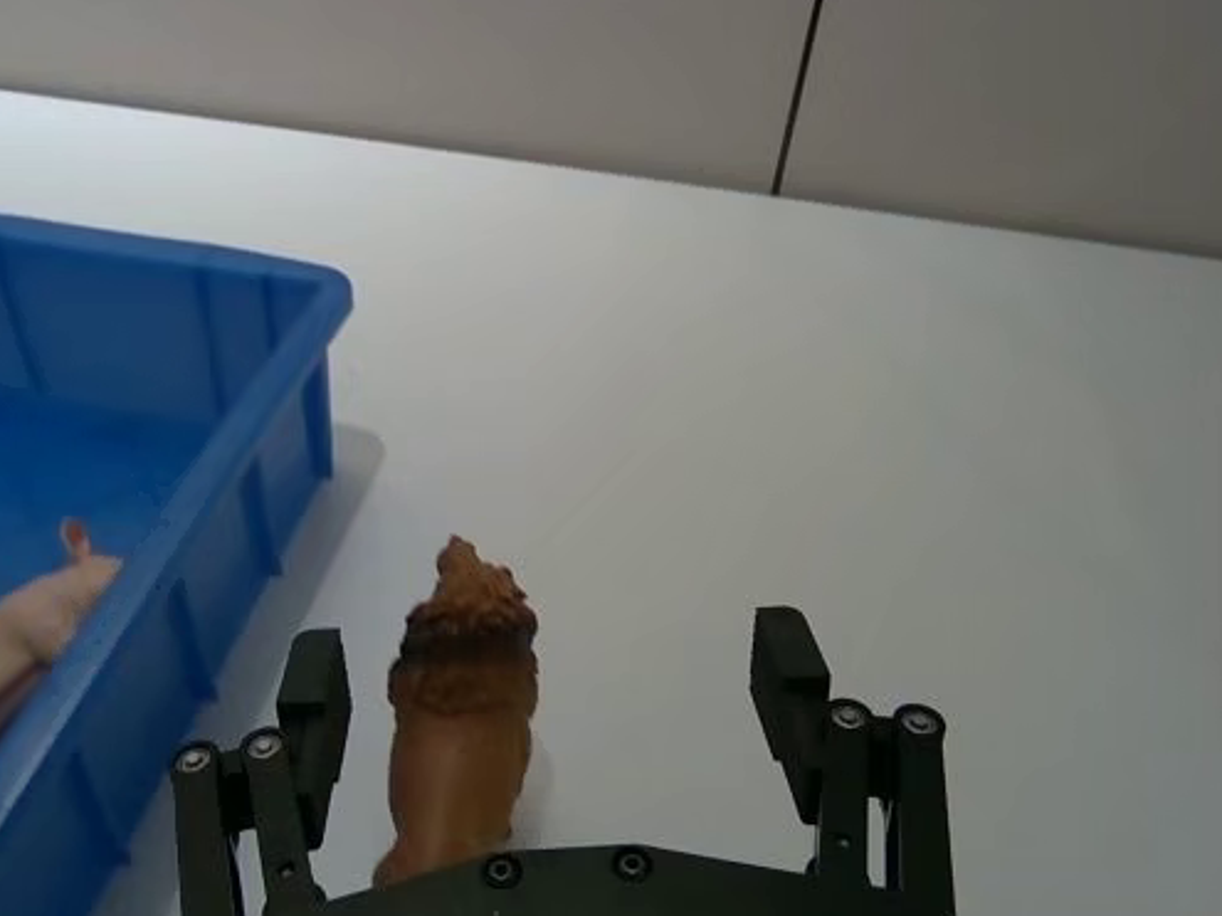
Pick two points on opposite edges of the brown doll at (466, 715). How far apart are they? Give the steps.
True span ≈ 2.9 cm
Endpoints: (396, 710), (529, 720)
Span in pixels = √((529 − 396)² + (720 − 710)²) = 133 px
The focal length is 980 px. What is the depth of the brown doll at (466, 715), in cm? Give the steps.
Depth = focal length × true span ÷ span in pixels = 980 × 2.9 ÷ 133 = 21.4 cm
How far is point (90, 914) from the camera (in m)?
0.220
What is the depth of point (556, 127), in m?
0.550
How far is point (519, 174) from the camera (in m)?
0.538
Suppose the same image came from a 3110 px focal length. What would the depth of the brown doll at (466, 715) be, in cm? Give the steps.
Depth = focal length × true span ÷ span in pixels = 3110 × 2.9 ÷ 133 = 67.8 cm
